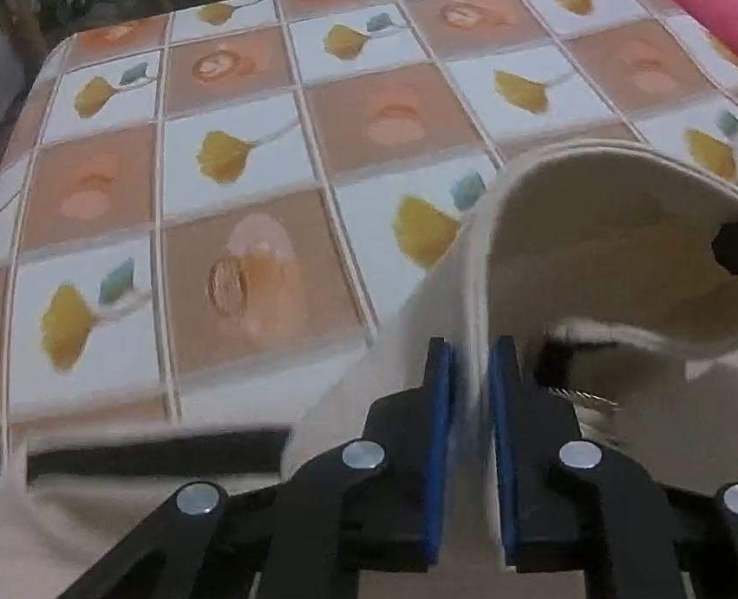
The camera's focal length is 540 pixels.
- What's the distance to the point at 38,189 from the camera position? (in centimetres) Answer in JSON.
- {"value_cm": 30}
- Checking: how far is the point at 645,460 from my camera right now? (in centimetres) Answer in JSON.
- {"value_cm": 18}
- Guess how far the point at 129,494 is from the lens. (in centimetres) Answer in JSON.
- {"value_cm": 18}
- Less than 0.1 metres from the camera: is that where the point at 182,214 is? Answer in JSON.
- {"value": false}
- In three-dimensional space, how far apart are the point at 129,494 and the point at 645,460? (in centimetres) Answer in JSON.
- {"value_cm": 20}
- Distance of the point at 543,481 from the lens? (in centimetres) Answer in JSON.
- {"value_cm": 7}
